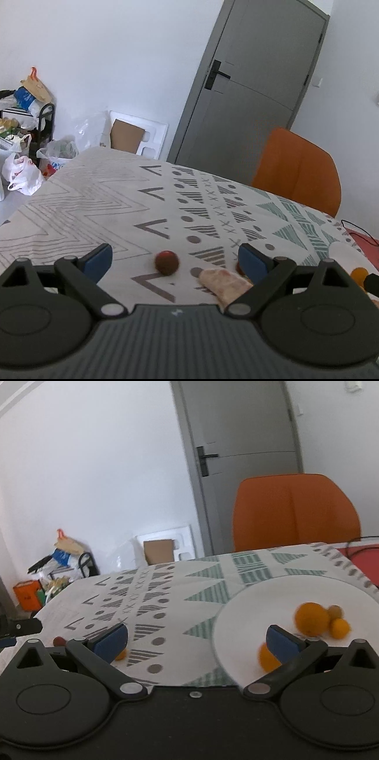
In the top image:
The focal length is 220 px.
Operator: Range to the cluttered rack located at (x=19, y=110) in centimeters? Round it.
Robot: 125 cm
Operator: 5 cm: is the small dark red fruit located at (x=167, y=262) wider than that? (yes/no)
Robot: no
